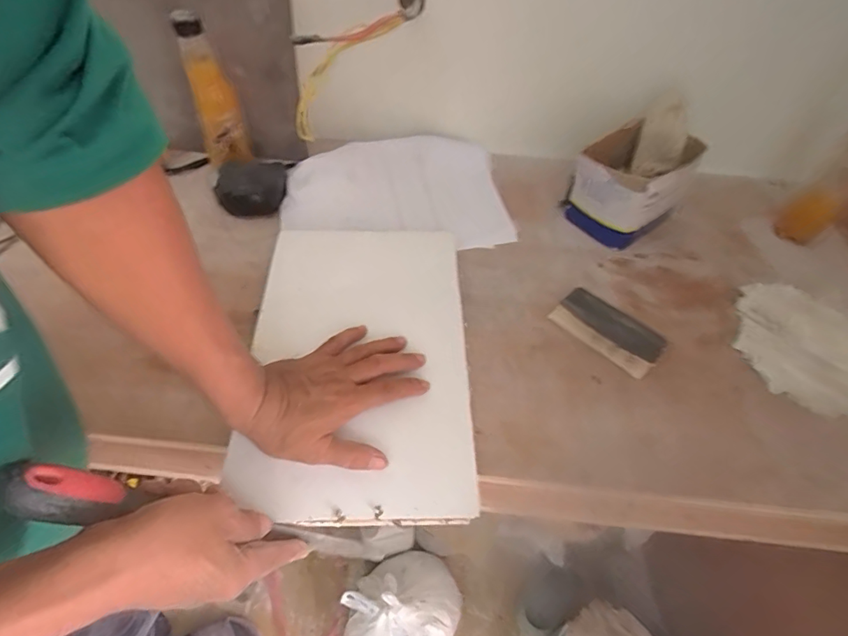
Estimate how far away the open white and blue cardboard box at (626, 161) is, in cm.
61.7
